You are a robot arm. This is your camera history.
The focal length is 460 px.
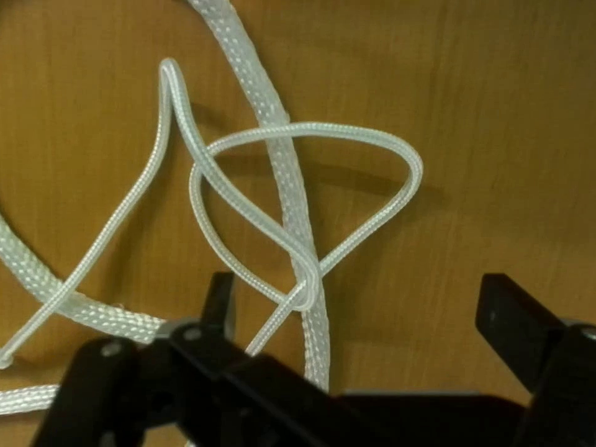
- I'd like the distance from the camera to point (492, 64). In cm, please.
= 21.5
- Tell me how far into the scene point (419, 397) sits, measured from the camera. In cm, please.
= 9.7
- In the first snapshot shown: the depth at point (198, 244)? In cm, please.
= 23.8
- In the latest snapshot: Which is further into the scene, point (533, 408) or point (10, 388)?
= point (10, 388)
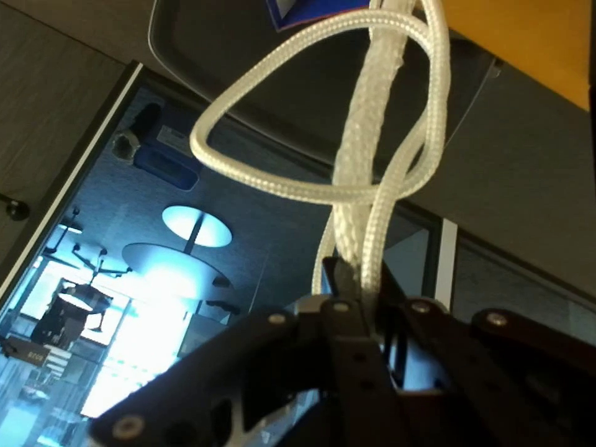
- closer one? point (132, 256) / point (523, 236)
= point (523, 236)
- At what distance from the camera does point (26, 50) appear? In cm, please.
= 213.4
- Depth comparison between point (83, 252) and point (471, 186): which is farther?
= point (83, 252)
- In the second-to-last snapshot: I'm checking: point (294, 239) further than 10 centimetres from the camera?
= yes
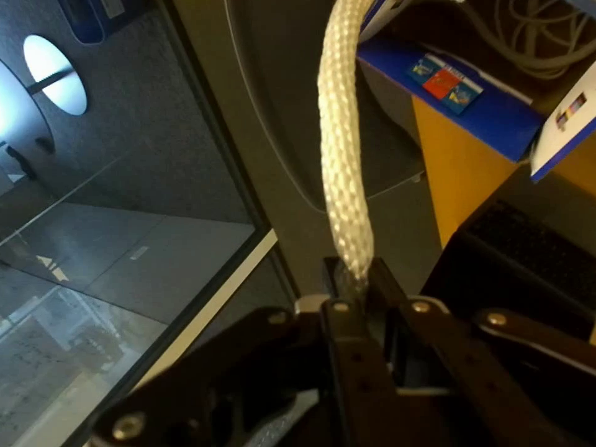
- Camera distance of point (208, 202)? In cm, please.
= 314.6
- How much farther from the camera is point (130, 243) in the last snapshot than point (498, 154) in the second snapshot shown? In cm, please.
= 118.5
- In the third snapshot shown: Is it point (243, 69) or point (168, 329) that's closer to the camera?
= point (243, 69)
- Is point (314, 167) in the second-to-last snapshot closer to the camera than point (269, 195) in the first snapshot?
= no
